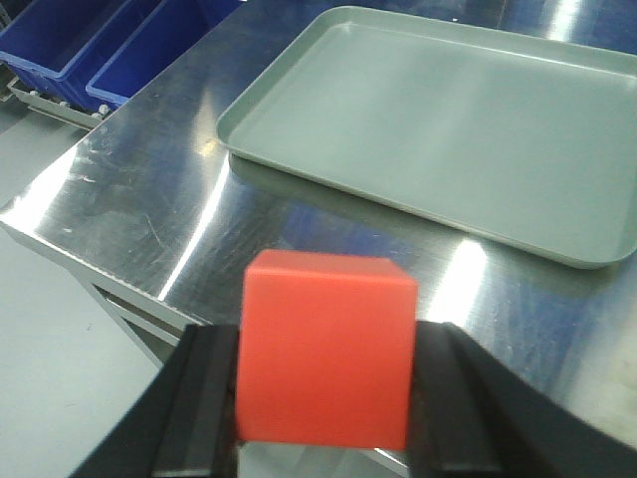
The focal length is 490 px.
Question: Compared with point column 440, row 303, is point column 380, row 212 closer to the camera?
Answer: No.

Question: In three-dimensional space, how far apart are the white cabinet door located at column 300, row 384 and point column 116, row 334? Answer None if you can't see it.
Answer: None

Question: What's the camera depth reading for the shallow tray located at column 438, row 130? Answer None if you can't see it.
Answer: 40.6 centimetres.

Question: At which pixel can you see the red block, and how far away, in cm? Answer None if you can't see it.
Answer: column 328, row 349, 9.3 centimetres

